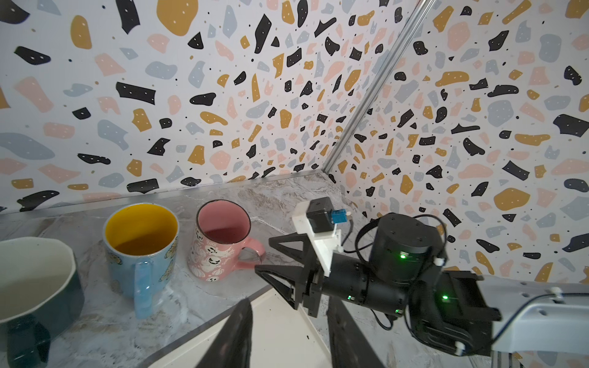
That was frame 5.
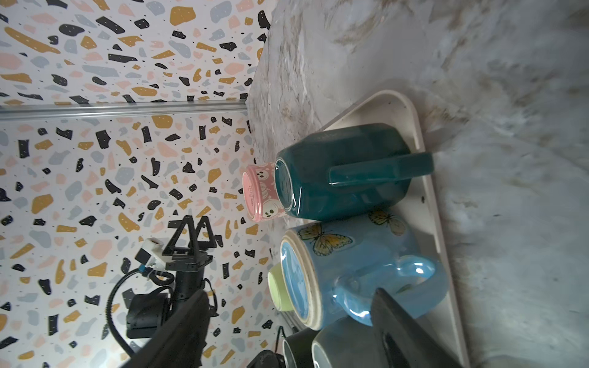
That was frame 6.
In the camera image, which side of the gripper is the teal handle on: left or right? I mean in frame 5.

left

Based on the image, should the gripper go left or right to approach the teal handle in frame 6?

right

